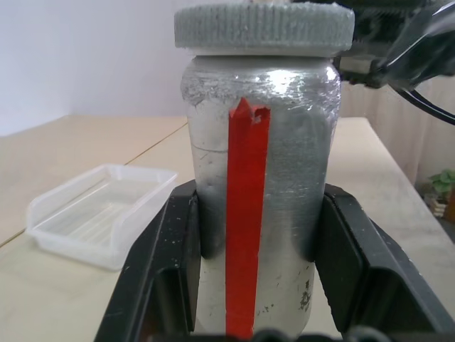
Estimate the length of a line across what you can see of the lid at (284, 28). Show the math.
Physical size ≈ 4.3 cm
Edges: (174, 27), (353, 30)
Apparent size = √((353 - 174)² + (30 - 27)²) = 179 px
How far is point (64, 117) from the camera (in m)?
0.799
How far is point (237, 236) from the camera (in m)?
0.073
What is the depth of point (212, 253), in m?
0.085
